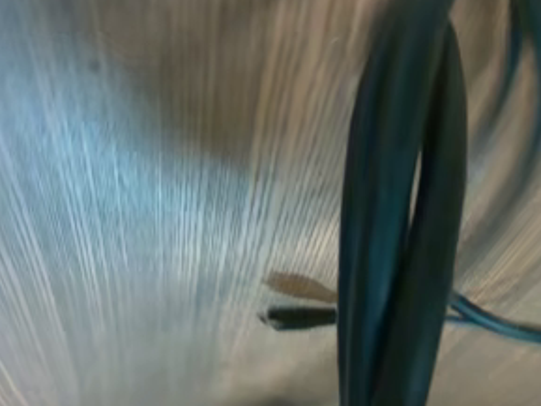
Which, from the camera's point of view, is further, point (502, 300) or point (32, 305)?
point (502, 300)

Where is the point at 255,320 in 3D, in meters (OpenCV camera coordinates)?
(-0.007, 0.064, 0.332)

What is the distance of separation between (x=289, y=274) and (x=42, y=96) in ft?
0.453

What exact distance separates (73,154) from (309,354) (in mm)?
211

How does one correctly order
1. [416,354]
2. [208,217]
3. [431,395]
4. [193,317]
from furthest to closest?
1. [431,395]
2. [193,317]
3. [208,217]
4. [416,354]

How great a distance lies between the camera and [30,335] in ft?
1.079

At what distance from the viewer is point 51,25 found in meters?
0.177

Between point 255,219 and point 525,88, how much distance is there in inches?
4.59

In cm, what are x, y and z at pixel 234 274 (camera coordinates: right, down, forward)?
(-1.5, 3.4, 28.9)

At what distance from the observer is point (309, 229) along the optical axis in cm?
26.2

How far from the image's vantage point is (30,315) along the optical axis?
0.311 metres

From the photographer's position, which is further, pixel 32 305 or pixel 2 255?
pixel 32 305

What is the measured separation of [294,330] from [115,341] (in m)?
0.097

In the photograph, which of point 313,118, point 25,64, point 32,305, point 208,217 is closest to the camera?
point 25,64

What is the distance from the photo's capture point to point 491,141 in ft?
0.721

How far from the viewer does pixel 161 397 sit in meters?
0.421

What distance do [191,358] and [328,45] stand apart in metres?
0.238

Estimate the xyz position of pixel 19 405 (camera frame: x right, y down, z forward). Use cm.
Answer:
(-15.9, 13.1, 40.9)

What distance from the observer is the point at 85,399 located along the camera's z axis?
0.413m

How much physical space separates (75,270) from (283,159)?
0.114 metres

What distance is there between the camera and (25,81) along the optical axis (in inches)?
7.58

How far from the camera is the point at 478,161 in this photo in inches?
9.04

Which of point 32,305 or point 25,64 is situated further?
point 32,305
